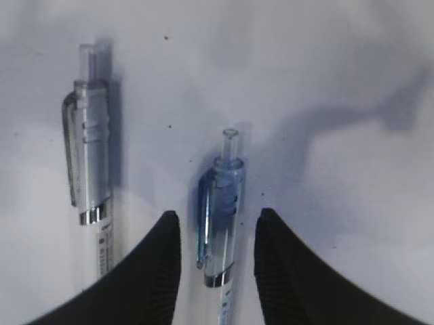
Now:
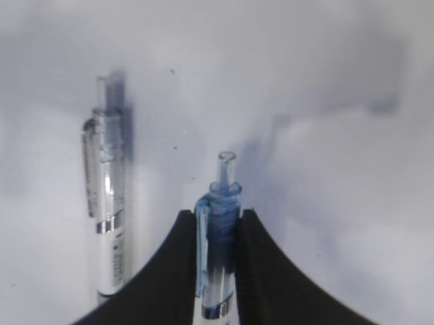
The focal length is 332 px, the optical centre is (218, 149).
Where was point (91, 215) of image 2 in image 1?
[74, 204]
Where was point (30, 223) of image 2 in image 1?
[7, 213]
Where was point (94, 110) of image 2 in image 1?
[76, 83]
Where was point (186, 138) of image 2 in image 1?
[182, 117]
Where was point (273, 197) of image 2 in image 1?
[279, 185]
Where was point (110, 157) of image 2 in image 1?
[95, 137]
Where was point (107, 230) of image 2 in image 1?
[92, 221]
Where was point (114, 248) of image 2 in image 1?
[100, 241]
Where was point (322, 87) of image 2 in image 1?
[337, 57]
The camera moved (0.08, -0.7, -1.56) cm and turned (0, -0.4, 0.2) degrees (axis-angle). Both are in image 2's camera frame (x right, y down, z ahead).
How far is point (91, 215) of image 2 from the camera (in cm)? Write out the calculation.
Same point in image 1: (74, 204)
Lens distortion: small
Without the rotation = (74, 204) rotated by (0, 0.4, -0.2) degrees = (77, 204)
Disparity in x = 77 - 91 = -14 px
Pixels from centre = 77 - 218 = -141 px
Depth = (focal length * move right - pixels from centre * move ahead) / disparity = (332 * 0.08 - (-141) * (-1.56)) / (-14) = (26.56 - 219.96) / (-14) = -193.4 / (-14) = 13.8 cm
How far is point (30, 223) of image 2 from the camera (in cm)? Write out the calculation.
Same point in image 1: (7, 213)
Lens distortion: small
Without the rotation = (7, 213) rotated by (0, 0.4, -0.2) degrees = (10, 213)
Disparity in x = 10 - 30 = -20 px
Pixels from centre = 10 - 218 = -208 px
Depth = (focal length * move right - pixels from centre * move ahead) / disparity = (332 * 0.08 - (-208) * (-1.56)) / (-20) = (26.56 - 324.48) / (-20) = -297.92 / (-20) = 14.9 cm
